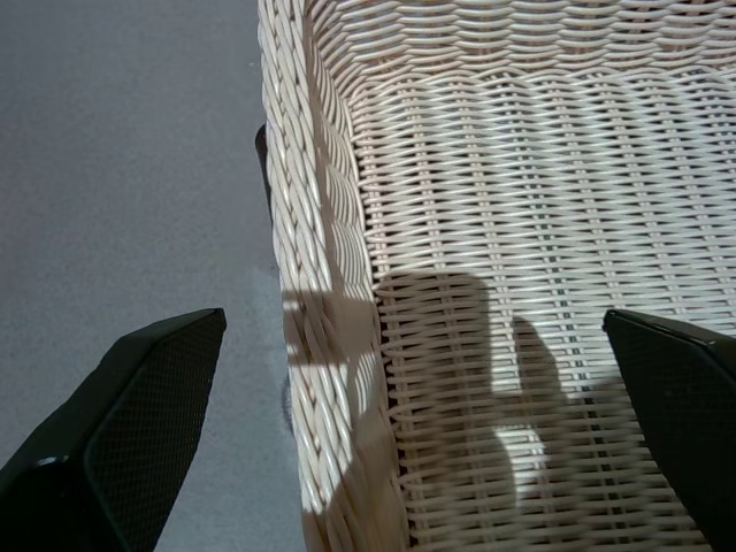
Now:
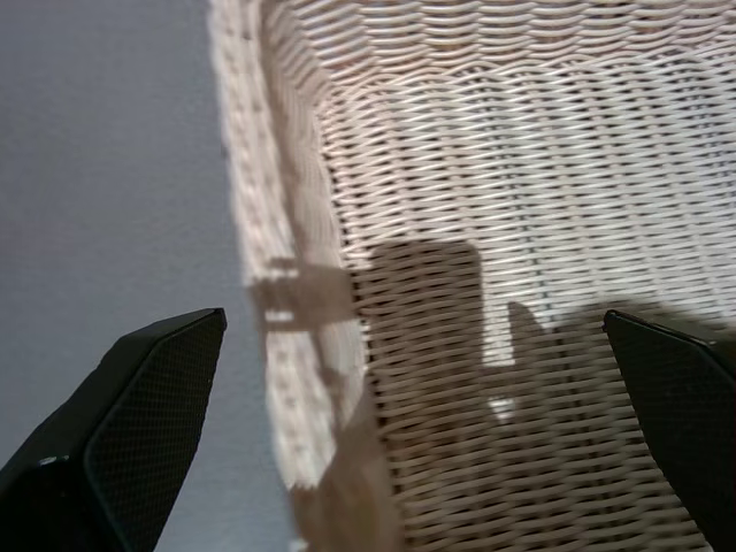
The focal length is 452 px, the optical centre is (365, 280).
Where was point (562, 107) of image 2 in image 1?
[587, 116]
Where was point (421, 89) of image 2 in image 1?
[450, 89]
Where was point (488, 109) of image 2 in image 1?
[514, 113]
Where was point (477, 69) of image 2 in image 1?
[506, 75]
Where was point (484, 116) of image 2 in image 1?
[510, 119]
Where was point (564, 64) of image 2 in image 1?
[589, 76]
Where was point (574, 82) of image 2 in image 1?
[599, 93]
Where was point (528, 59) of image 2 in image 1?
[555, 68]
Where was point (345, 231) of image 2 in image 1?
[368, 216]
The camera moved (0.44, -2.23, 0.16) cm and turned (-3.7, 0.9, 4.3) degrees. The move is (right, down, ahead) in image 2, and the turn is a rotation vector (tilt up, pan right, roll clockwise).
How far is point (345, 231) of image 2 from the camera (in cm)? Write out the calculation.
Match in image 1: (368, 216)
Lens distortion: small
Corrected for the turn = (368, 216) rotated by (3.7, -0.9, -4.3) degrees = (355, 186)
Disparity in y = 186 - 231 = -45 px
Pixels from centre = 186 - 280 = -94 px
Depth = (focal length * move down - pixels from centre * move ahead) / disparity = (452 * (-2.23) - (-94) * 0.16) / (-45) = (-1007.96 - (-15.04)) / (-45) = -992.92 / (-45) = 22.1 cm
